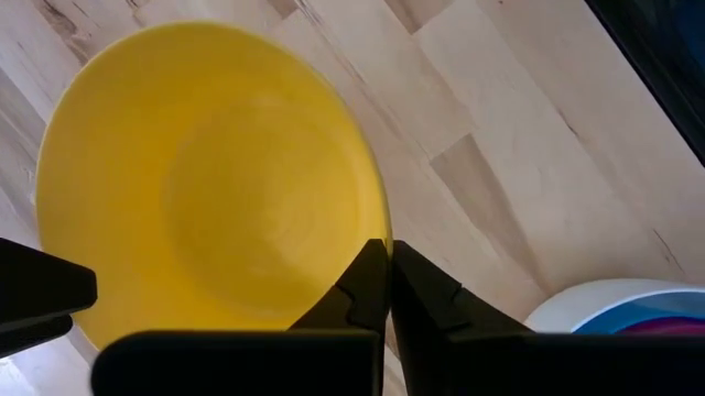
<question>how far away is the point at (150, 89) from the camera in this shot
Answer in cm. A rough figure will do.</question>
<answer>approx. 12 cm</answer>
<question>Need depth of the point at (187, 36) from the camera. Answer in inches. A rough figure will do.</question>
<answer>approx. 4 in</answer>
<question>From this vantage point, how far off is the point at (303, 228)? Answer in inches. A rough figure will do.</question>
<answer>approx. 6 in</answer>
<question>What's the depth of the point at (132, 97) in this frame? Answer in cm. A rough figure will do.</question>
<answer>approx. 12 cm</answer>
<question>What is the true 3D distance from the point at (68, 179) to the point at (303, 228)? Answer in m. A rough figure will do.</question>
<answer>approx. 0.08 m</answer>
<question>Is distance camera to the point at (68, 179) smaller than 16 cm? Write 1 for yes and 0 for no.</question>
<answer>1</answer>
